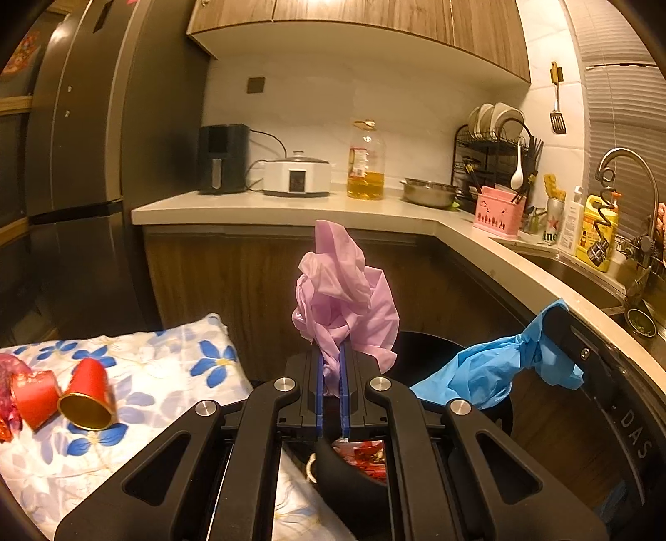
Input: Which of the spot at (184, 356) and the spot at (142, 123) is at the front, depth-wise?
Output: The spot at (184, 356).
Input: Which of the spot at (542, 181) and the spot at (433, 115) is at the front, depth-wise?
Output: The spot at (542, 181).
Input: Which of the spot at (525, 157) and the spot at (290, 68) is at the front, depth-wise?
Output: The spot at (525, 157).
